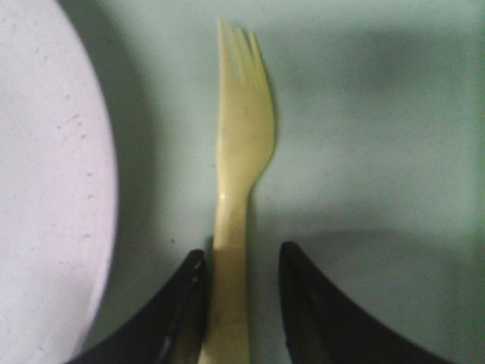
sideways move needed to align with the plate at pixel <57, 176>, in millimeters?
66 to the left

Determine whether the fork is within 90 mm of the end-effector fingertips.
yes

After going 33 mm forward, am I still short of the plate at pixel <57, 176>?
no

